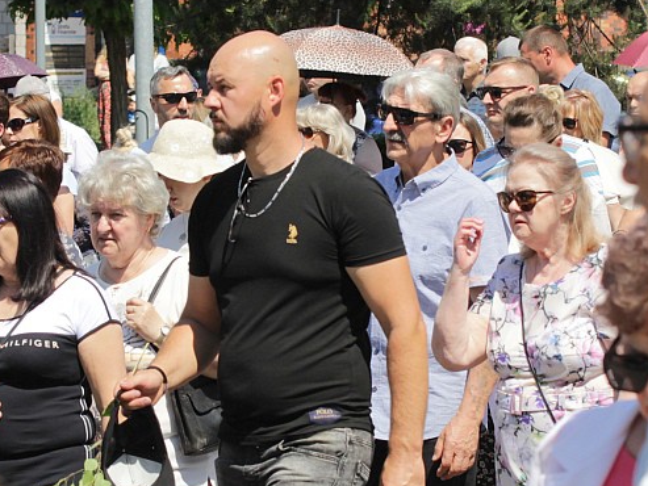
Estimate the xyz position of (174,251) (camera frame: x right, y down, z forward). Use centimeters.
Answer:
(-53, 3, 1439)

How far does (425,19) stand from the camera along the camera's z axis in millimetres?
43611

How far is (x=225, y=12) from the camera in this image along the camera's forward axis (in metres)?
44.1

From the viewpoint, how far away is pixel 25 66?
2621cm

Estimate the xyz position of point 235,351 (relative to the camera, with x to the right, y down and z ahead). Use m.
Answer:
(-0.23, 0.28, 10.57)

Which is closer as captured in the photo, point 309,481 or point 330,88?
point 309,481

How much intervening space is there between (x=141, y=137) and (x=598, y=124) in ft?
16.7

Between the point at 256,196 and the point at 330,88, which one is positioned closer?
the point at 256,196

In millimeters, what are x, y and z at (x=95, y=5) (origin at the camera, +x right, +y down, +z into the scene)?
(-2665, -2764, 47454)

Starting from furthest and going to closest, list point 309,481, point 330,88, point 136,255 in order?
point 330,88 > point 136,255 > point 309,481

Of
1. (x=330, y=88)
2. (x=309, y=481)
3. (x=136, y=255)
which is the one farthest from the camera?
(x=330, y=88)

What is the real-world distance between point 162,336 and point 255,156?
256 cm

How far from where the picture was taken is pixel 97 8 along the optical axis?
4783cm

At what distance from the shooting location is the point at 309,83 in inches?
890

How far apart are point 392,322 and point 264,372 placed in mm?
353

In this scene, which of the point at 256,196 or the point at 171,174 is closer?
the point at 256,196

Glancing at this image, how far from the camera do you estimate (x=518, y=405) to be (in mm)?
11628

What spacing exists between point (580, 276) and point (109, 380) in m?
1.35

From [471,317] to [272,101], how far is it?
4.72 feet

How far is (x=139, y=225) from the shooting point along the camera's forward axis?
13658 millimetres

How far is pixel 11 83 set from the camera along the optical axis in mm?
26220

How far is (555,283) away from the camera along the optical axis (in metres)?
11.5

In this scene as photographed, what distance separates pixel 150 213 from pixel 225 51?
3.00 m
